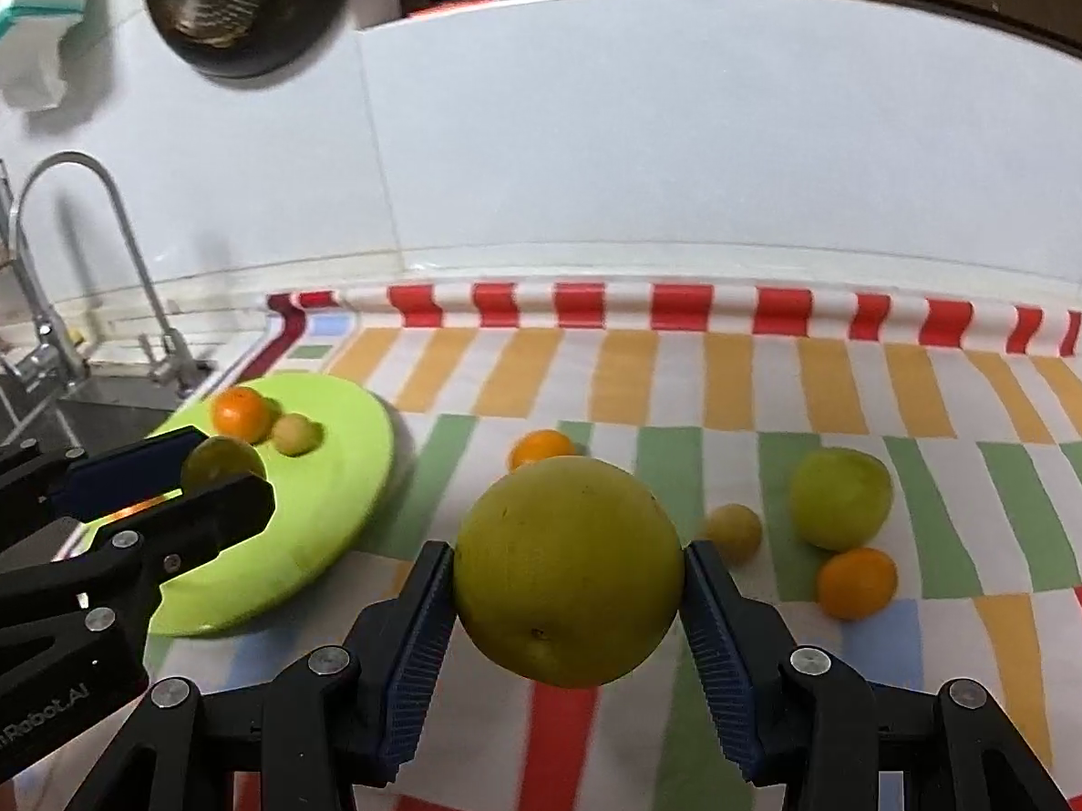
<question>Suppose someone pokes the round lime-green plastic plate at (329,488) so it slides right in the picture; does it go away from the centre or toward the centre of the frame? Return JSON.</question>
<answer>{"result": "toward the centre"}</answer>
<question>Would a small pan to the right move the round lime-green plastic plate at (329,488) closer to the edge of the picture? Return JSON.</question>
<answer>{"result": "yes"}</answer>
